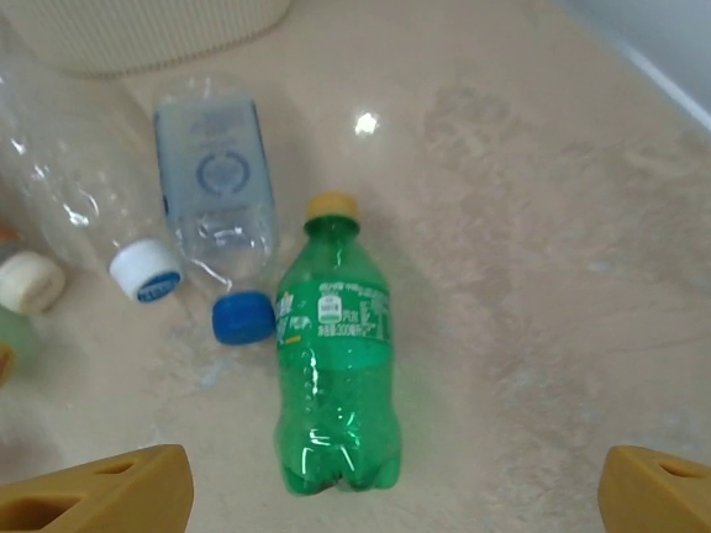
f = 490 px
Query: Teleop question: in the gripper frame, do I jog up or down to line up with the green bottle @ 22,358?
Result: Down.
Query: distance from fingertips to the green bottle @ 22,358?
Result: 269 mm.
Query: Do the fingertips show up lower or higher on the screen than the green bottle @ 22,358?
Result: Lower.
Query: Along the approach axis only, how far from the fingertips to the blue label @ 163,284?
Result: 163 mm.
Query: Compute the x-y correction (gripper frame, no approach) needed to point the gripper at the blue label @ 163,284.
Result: 125 mm left; 40 mm down.
